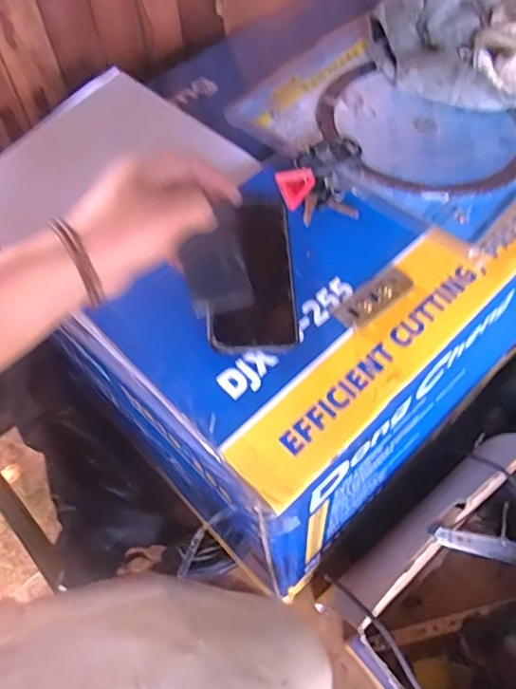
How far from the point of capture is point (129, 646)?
0.43m

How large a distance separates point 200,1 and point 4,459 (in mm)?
1576

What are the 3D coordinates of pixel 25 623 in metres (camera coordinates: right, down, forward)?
(-0.180, 0.215, 0.425)

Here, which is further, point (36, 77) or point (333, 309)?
point (36, 77)

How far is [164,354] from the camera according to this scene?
0.47 metres

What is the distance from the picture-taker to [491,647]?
0.67 m

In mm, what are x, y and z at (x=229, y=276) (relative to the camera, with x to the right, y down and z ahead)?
(-21, -50, 407)

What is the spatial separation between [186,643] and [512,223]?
48.0 centimetres

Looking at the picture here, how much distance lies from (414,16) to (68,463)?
0.71m

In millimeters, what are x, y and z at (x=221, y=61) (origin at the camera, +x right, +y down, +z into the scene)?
(-51, -392, 761)

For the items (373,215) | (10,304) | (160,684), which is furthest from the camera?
(373,215)

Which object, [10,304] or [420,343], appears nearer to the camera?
[10,304]

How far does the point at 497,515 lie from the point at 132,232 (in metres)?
0.65

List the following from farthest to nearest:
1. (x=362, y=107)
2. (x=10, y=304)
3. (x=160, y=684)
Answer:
1. (x=362, y=107)
2. (x=160, y=684)
3. (x=10, y=304)

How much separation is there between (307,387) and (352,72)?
0.43 m

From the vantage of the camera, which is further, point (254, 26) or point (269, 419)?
point (254, 26)

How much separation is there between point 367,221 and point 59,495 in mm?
514

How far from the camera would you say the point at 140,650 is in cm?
42.6

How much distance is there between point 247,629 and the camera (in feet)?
1.51

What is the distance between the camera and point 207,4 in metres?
0.81

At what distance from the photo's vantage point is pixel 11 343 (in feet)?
1.19

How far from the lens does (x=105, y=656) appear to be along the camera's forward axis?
418 mm

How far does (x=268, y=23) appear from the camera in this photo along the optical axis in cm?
78.1
